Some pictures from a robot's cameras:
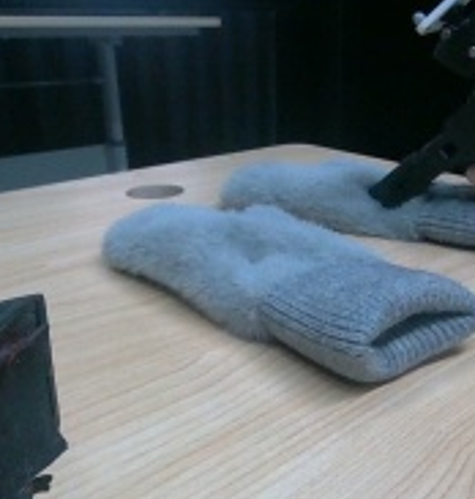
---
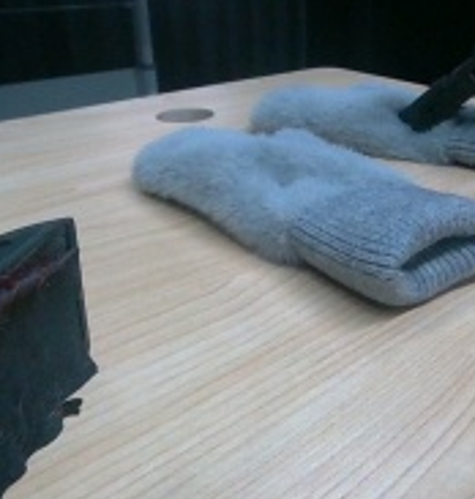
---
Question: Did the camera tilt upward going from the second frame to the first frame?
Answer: yes

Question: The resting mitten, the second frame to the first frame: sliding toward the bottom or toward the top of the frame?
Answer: toward the bottom

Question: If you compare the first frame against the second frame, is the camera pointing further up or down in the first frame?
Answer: up

